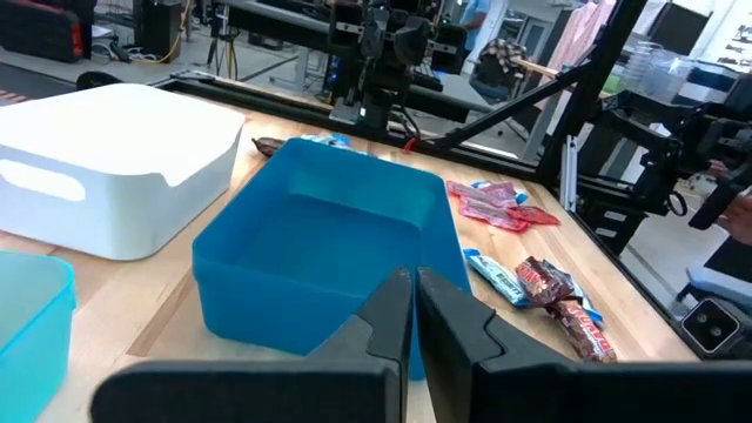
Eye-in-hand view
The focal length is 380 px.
Question: Suppose the dark brown candy bar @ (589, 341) was the goal and the gripper had been traveling to the right as the camera sees it. Has it stopped short or overshot?
Answer: stopped short

Question: Where would you grab the dark brown candy bar, its right or left side, to pull it out toward the nearest side edge of the image?
Answer: right

